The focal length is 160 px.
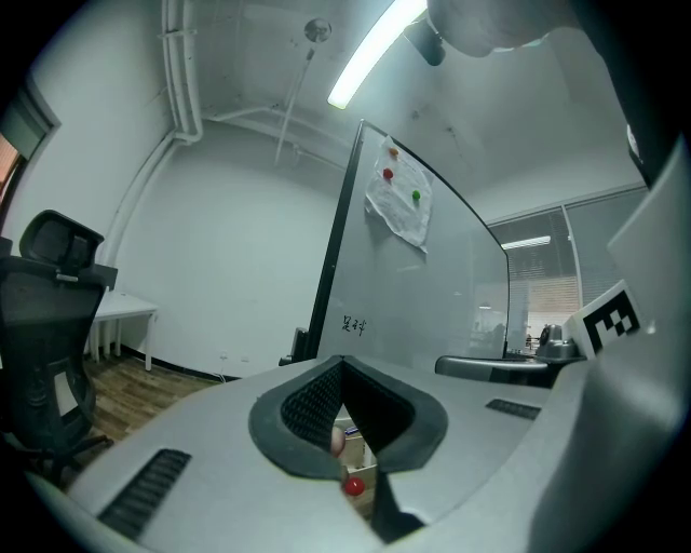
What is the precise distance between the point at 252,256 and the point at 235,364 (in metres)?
1.325

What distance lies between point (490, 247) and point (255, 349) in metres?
2.347

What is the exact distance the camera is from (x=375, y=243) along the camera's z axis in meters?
0.326

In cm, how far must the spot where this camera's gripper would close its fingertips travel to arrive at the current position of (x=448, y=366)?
9.3

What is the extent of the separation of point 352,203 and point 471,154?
9.627 ft

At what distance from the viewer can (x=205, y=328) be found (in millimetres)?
1485

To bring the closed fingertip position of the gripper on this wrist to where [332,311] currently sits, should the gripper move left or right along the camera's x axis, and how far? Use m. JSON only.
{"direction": "left", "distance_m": 0.029}

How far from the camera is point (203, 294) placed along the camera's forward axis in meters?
1.501

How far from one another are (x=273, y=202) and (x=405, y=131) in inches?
82.98

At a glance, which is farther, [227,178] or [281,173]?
[281,173]

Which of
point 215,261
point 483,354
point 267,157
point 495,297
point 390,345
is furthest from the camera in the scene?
point 267,157

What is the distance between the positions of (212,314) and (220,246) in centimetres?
79.0

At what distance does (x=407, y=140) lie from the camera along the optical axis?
6.321 ft

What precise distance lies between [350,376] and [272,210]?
2253 millimetres

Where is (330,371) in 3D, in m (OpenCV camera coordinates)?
(-0.008, 0.056, 0.090)

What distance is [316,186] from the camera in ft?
7.295

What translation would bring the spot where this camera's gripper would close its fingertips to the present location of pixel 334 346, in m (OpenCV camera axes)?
(-0.026, 0.066, 0.160)

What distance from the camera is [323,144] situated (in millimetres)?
2058

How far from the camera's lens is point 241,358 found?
1.648 metres

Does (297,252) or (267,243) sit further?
(297,252)

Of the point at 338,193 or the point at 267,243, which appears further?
the point at 338,193

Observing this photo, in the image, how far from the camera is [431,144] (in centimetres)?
186.2

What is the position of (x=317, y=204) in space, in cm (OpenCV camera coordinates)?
(-38.0, -105.0, 221.2)

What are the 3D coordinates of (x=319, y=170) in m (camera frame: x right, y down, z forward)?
(-0.395, -1.678, 2.258)

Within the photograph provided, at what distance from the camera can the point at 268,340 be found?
5.935ft

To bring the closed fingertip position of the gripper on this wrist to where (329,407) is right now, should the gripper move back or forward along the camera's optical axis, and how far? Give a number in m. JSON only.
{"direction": "back", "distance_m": 0.028}

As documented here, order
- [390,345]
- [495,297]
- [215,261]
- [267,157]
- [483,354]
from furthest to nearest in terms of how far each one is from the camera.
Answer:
[267,157] → [215,261] → [495,297] → [483,354] → [390,345]
